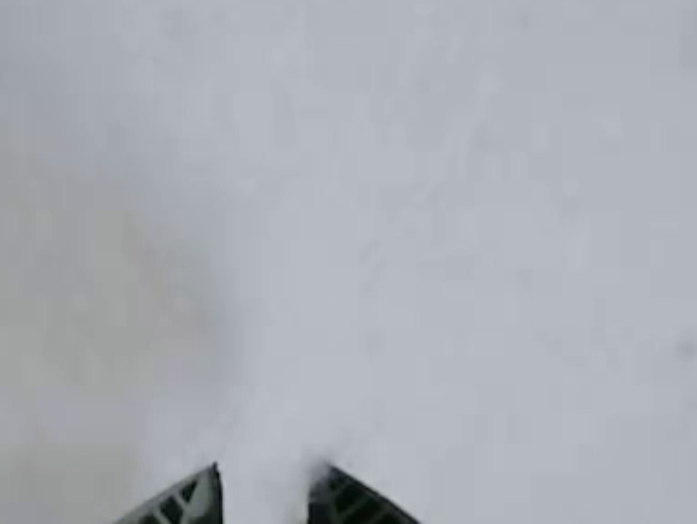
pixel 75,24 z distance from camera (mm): 160
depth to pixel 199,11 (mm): 166
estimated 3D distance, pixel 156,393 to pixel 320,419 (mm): 32
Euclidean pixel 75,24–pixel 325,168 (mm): 56
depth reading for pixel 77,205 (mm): 155
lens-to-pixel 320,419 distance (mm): 159
